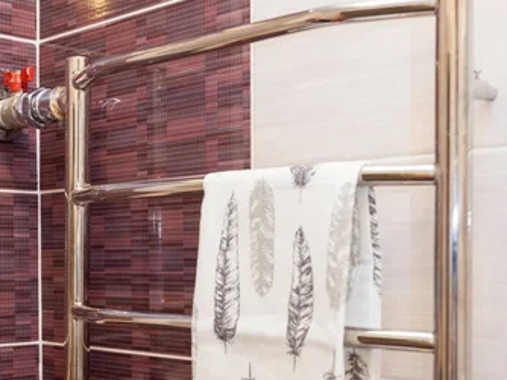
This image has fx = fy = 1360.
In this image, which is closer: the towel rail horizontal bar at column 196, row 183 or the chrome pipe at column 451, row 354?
The chrome pipe.

